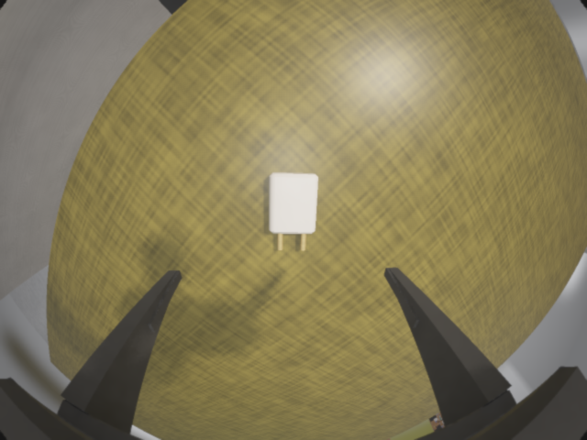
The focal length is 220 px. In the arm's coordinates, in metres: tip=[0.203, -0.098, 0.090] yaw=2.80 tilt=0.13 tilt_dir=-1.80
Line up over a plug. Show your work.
Plug: at (293, 204)
Where the gripper would land: (283, 218)
Error right in the image ≈ 0.008 m
Error up in the image ≈ 0.011 m
Image right, in the arm's axes = (cos(yaw), sin(yaw)) = (cos(2.80), sin(2.80)) = (-0.942, 0.335)
Image up, in the arm's axes = (-sin(yaw), cos(yaw)) = (-0.335, -0.942)
Move = error right × image right + error up × image up = 0.008 × (-0.942, 0.335) + 0.011 × (-0.335, -0.942) = (-0.011, -0.008) m
Target = tip + move = (0.203, -0.098) + (-0.011, -0.008) = (0.192, -0.106) m
Distance to move = √((-0.011)² + (-0.008)²) = 0.014 m
Already lined up (within 0.02 m)? 0.014 < 0.02, so yes
